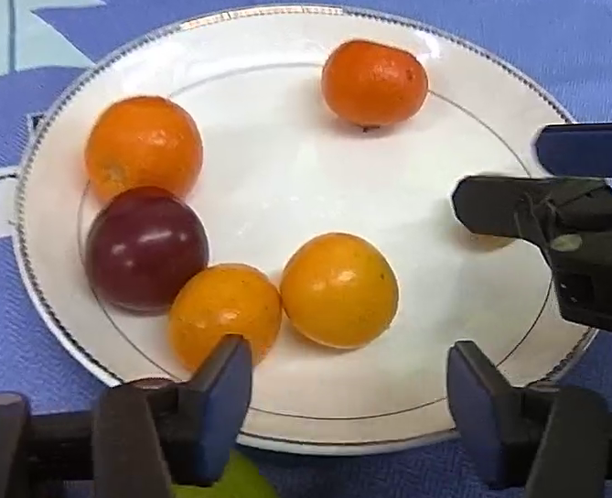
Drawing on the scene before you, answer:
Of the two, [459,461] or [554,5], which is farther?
[554,5]

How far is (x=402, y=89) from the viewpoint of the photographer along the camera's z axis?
0.247 meters

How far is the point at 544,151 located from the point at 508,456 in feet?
0.472

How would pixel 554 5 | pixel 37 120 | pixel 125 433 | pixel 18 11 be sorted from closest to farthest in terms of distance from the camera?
pixel 125 433 < pixel 37 120 < pixel 18 11 < pixel 554 5

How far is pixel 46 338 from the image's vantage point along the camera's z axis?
194 mm

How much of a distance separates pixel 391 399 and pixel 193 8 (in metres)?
0.216

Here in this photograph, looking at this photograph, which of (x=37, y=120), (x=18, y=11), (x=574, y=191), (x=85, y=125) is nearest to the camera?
(x=574, y=191)

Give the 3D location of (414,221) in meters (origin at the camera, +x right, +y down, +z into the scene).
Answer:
(0.038, -0.010, 0.237)

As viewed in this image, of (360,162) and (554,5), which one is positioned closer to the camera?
(360,162)

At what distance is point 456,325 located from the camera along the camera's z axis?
209 millimetres

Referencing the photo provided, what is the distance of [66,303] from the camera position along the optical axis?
0.183 m

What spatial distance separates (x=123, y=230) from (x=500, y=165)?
0.145 meters

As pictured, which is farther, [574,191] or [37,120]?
[37,120]

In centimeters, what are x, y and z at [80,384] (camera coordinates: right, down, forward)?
(-6.5, 3.9, 18.6)

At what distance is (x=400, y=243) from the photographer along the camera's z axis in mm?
231

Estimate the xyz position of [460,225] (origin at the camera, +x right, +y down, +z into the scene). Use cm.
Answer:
(5.5, -0.8, 23.8)

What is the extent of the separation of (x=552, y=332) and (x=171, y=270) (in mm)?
113

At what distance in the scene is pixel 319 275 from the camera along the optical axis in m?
0.184

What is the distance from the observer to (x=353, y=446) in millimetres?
157

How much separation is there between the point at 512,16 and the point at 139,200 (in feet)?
0.804

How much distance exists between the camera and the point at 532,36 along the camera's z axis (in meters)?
0.330

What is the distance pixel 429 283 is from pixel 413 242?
0.058 feet

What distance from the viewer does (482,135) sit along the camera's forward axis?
0.862ft
